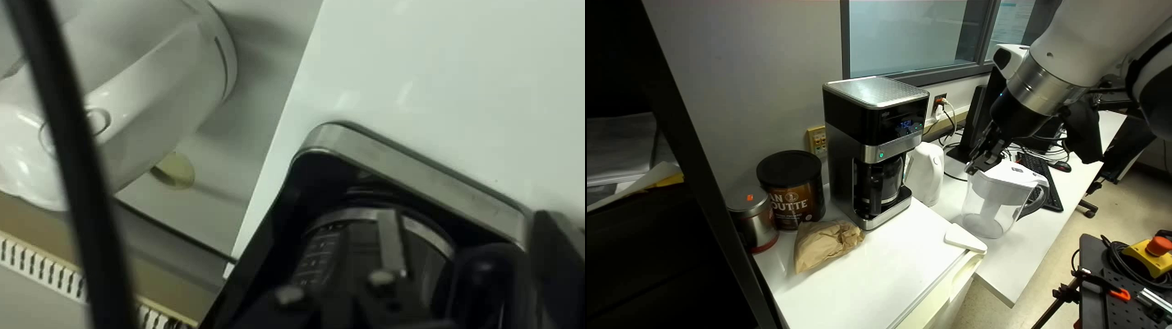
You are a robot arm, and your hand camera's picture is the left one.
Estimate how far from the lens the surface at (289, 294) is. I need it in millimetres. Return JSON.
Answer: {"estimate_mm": 118}
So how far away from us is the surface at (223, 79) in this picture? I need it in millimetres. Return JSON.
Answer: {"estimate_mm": 665}
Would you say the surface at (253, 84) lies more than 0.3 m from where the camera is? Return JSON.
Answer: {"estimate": true}
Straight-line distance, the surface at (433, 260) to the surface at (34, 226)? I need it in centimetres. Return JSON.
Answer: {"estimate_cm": 54.1}
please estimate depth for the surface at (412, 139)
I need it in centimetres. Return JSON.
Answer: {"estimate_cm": 43.7}
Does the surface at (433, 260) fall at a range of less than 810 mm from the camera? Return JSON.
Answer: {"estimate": true}
